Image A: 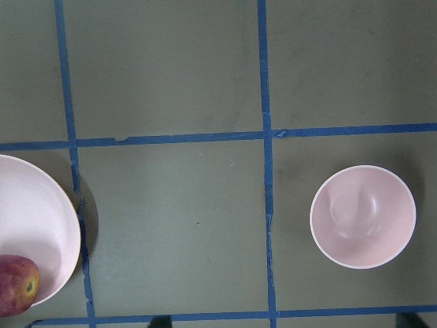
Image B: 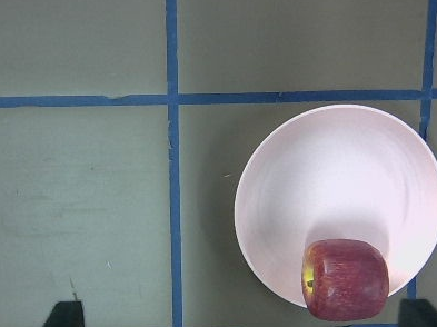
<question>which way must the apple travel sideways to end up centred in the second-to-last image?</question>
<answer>right</answer>
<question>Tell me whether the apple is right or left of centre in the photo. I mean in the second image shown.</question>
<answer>right</answer>
